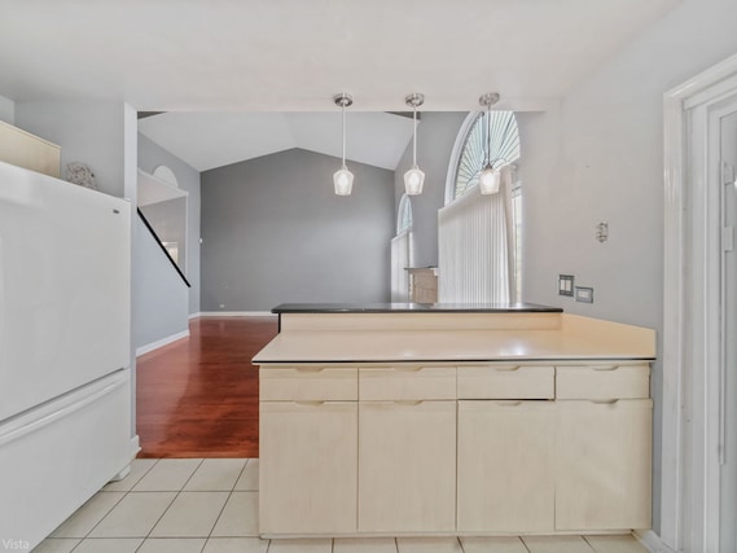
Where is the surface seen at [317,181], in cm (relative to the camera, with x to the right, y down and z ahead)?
(-129, -237, 883)

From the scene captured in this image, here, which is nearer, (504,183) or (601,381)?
(601,381)

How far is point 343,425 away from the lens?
4.96 feet

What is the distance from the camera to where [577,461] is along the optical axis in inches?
62.4

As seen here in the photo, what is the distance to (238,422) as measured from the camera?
2752mm

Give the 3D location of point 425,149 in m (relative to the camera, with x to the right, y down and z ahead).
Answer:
(0.87, -1.97, 5.54)

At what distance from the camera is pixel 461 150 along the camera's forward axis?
4.24 m

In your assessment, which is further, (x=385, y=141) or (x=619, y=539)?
(x=385, y=141)

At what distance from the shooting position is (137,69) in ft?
6.02

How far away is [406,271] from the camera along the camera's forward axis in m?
6.52

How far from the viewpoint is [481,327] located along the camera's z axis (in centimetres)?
216

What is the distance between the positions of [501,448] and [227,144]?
25.8 feet

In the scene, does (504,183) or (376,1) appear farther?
(504,183)

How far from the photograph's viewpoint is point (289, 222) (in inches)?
345

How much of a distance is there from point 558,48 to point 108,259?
2.49m

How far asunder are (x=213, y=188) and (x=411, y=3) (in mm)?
8225

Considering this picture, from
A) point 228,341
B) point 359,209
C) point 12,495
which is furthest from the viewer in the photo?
point 359,209

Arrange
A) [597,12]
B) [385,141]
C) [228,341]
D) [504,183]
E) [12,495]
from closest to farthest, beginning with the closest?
[12,495], [597,12], [504,183], [228,341], [385,141]

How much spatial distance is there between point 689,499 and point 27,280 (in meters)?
2.77

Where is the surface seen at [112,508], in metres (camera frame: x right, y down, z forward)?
(-1.30, 1.18, 1.74)

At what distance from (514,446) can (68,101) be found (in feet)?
10.4

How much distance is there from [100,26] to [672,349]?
9.13ft

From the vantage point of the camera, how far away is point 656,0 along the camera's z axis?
1.45 m
